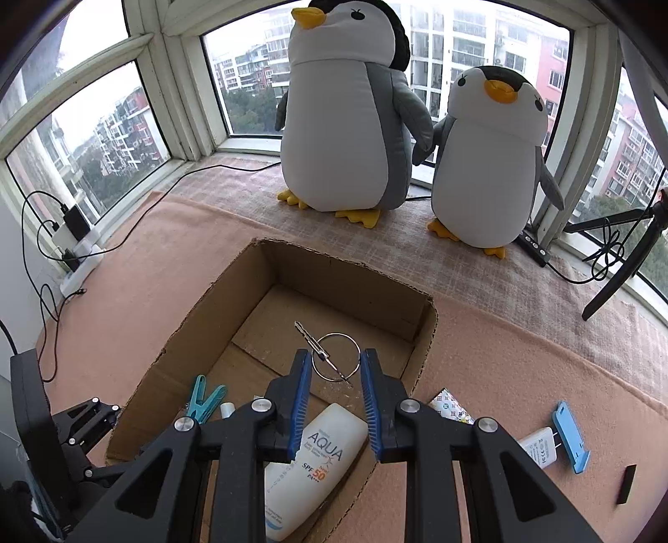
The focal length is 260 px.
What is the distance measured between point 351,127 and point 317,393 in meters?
0.259

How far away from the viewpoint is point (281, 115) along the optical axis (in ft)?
0.966

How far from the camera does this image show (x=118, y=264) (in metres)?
0.327

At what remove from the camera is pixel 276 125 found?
30.9 centimetres

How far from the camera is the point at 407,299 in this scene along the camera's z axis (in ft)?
0.604

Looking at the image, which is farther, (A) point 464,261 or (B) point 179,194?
(B) point 179,194

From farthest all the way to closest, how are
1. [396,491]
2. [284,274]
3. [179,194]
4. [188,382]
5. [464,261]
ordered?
[179,194] > [464,261] > [284,274] > [188,382] > [396,491]

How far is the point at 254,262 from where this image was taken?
0.228 m

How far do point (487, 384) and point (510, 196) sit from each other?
18.5cm

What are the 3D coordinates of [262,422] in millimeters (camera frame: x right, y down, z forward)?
(-23, 41, 71)

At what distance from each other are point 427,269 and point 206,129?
567 mm

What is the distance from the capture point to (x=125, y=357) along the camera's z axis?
230 mm

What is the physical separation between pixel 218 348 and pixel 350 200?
223 mm

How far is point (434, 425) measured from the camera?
0.067 metres

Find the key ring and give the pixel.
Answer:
(336, 356)

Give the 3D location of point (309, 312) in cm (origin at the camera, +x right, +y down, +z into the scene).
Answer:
(-2.4, 2.1, 24.2)

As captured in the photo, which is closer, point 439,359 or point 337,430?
point 337,430

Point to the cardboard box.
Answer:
(421,338)

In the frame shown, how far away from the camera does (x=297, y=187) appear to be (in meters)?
0.318
